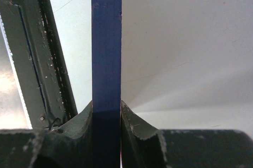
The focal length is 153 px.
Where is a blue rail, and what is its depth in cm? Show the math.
Pixel: (106, 52)
Edge pixels: (91, 84), (120, 84)
Size in the image = 120 - 91 = 29 px
Real size ≈ 1.9 cm
Depth = focal length * real size / size in the image = 153 * 1.9 / 29 = 10.0 cm
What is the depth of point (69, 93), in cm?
46.6
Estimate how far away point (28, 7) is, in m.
0.43
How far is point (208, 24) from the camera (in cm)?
40.4
